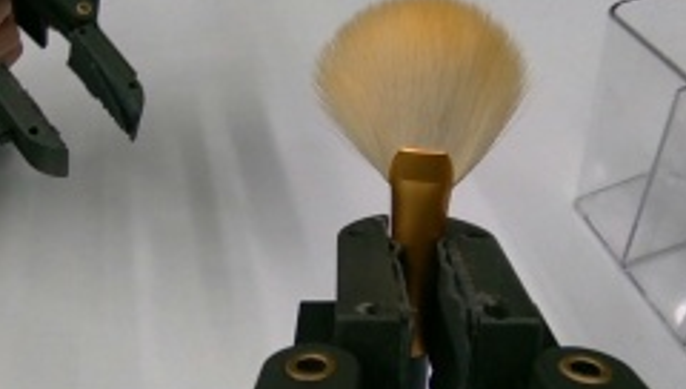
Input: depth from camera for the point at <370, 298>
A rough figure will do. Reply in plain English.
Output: Relative to the camera, the point at <370, 298> sits at a depth of 3 inches.
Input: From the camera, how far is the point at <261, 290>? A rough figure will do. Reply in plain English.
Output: By my estimate, the point at <261, 290> is 11 inches from the camera.
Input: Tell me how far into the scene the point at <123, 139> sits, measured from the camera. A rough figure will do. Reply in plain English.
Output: The estimated depth of the point at <123, 139> from the camera is 15 inches.
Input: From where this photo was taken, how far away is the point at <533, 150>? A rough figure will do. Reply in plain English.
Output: Along the camera's viewing axis, the point at <533, 150> is 13 inches out.
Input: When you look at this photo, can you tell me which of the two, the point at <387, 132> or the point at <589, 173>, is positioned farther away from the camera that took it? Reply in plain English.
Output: Comparing the point at <589, 173> and the point at <387, 132>, the more distant object is the point at <589, 173>.
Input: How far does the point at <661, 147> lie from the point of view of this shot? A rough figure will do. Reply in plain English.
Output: The point at <661, 147> is at a depth of 8 inches.
